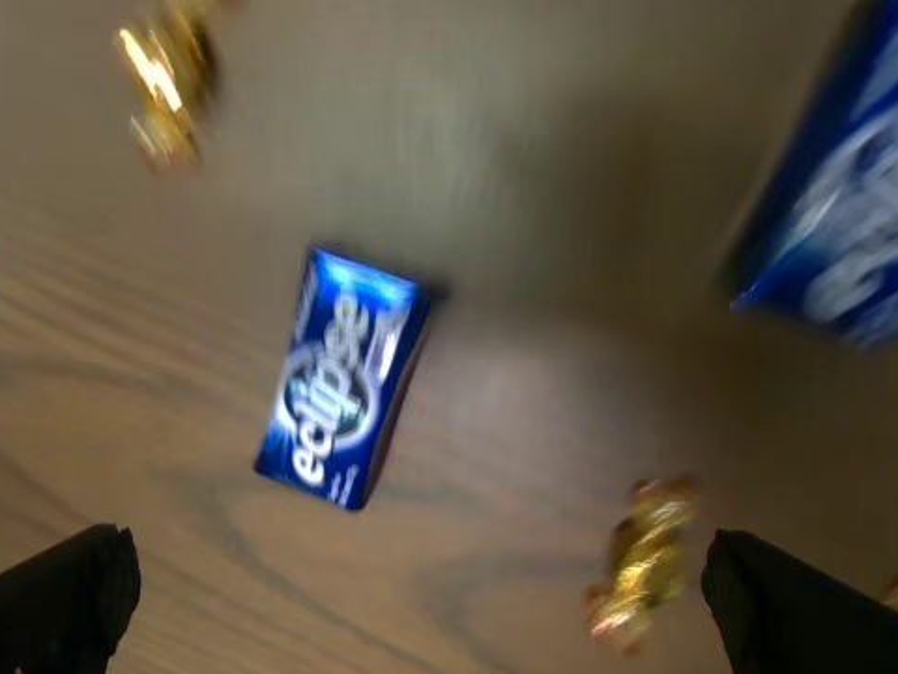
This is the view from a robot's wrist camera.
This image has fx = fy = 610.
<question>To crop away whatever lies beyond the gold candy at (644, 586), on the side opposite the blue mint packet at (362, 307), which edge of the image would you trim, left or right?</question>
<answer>Right.</answer>
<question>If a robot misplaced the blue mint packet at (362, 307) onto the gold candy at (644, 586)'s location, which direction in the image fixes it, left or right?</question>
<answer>Left.</answer>
